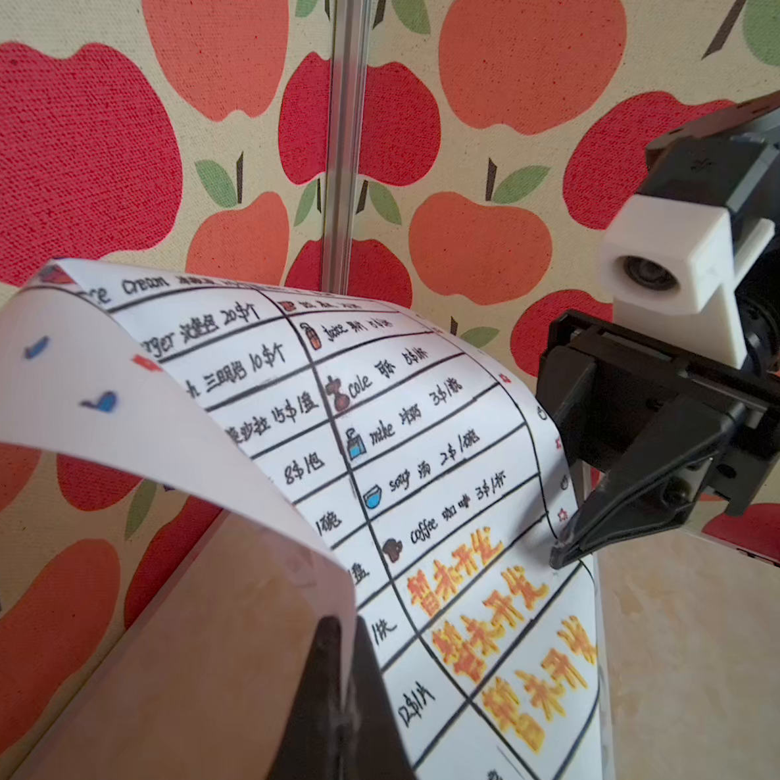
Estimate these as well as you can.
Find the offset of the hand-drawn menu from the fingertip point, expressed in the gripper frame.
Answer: 19 millimetres to the right / 5 millimetres up / 69 millimetres forward
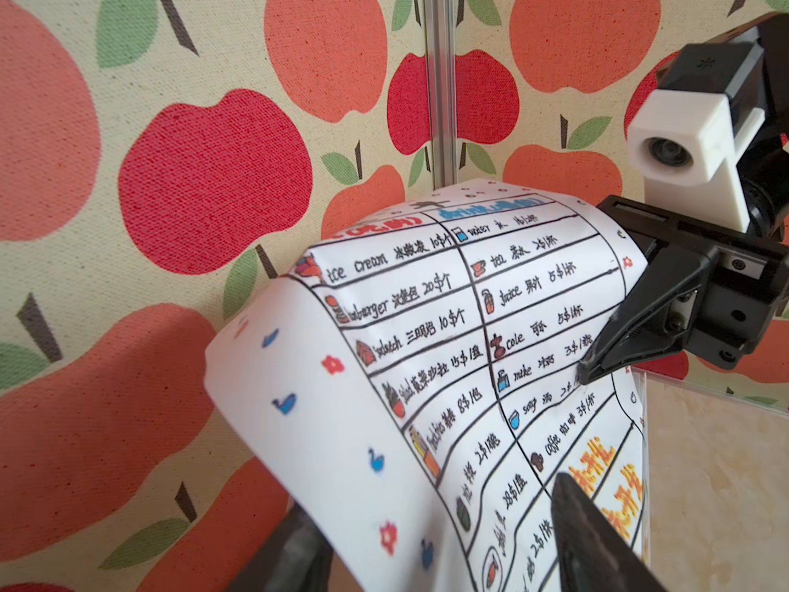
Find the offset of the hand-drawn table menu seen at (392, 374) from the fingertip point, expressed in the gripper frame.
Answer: 17 millimetres to the left / 12 millimetres up / 29 millimetres forward
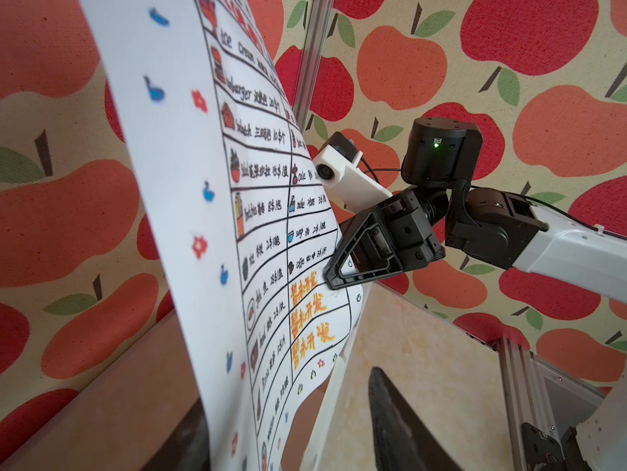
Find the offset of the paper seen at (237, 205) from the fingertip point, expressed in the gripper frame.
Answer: 21 millimetres to the left / 56 millimetres up / 19 millimetres forward
